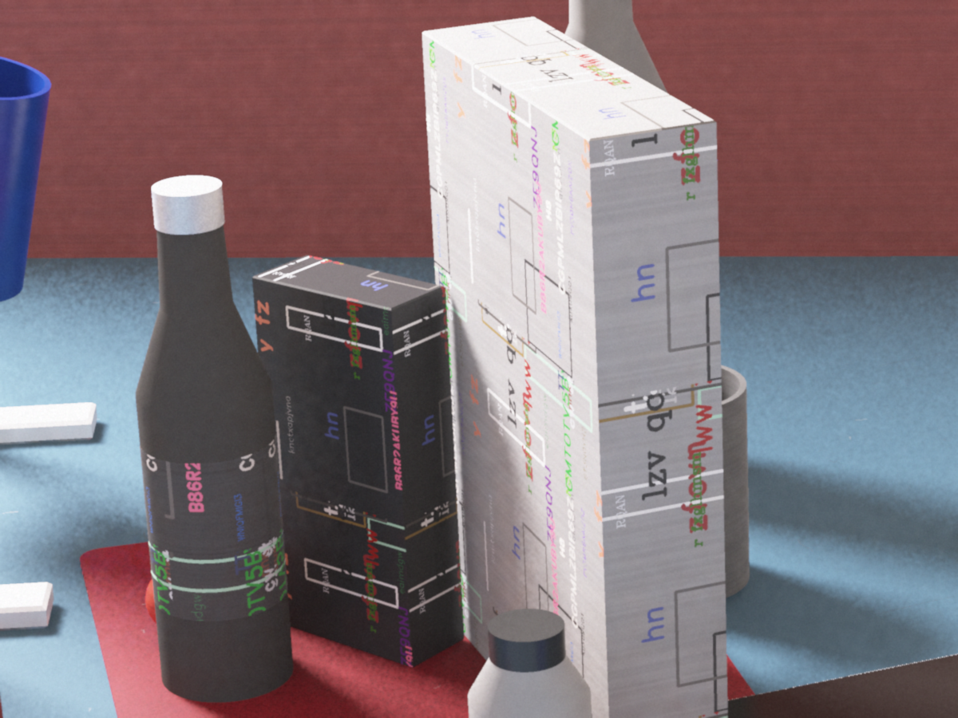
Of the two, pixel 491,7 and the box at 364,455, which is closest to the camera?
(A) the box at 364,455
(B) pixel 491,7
A
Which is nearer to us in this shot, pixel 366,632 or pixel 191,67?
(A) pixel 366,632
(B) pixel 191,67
A
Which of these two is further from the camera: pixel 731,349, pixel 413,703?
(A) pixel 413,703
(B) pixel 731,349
B
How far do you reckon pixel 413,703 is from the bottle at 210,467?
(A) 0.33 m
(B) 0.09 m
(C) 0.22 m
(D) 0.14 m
D
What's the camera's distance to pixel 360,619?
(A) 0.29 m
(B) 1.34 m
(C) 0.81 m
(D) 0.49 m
B
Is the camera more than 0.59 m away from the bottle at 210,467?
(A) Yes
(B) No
A
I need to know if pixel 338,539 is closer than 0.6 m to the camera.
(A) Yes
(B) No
B
